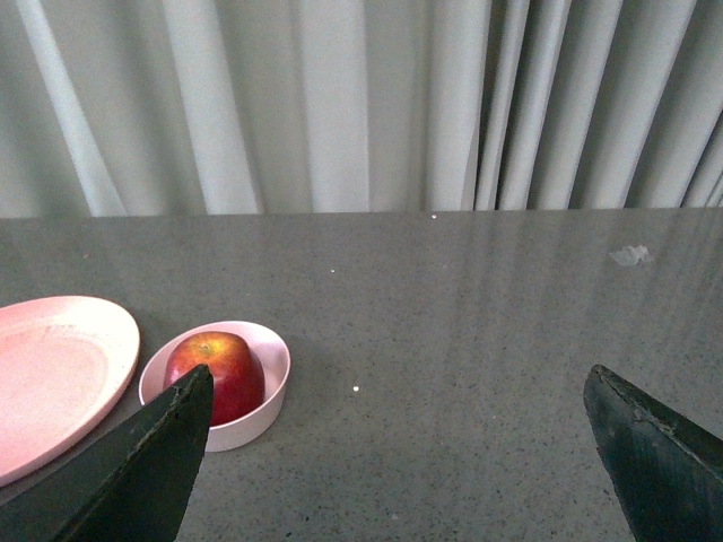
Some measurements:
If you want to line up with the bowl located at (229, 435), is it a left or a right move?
left
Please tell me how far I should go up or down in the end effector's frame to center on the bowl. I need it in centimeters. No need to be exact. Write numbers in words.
down twenty centimetres
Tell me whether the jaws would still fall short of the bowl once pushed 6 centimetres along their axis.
yes
